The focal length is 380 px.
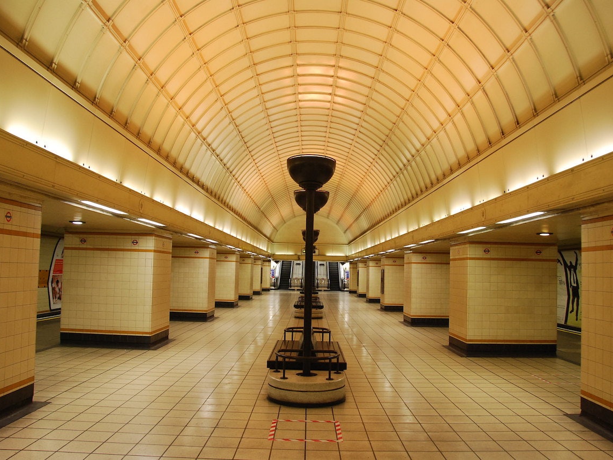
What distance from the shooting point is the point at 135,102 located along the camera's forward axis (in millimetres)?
9617

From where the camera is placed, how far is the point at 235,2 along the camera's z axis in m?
9.66

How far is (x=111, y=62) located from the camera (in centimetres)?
830

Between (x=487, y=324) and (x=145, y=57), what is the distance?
39.2ft

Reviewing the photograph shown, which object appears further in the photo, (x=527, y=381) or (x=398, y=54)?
(x=398, y=54)

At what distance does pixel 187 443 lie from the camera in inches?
208

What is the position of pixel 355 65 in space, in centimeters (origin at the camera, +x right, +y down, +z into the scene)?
(171, -571, 1326)

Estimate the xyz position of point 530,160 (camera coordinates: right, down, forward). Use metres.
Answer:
(4.78, -1.47, 8.18)

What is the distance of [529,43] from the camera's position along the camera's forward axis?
7.81 metres

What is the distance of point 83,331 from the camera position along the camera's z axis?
11570 mm

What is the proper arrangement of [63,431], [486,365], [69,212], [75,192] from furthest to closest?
[486,365] > [69,212] > [75,192] > [63,431]

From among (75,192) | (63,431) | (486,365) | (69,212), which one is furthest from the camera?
(486,365)

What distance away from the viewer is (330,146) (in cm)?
2290

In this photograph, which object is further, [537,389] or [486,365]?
[486,365]

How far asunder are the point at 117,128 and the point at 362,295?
2940 cm

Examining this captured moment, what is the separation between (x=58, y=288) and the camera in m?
17.2

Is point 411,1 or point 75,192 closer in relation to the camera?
point 75,192

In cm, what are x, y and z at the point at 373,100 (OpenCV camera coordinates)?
(271, -518, 1537)

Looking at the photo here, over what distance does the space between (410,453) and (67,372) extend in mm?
7654

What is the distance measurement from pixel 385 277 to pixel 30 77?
2076 centimetres

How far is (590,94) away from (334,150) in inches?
683

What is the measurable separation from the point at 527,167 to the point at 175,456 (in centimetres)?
844

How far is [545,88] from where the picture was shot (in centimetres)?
801
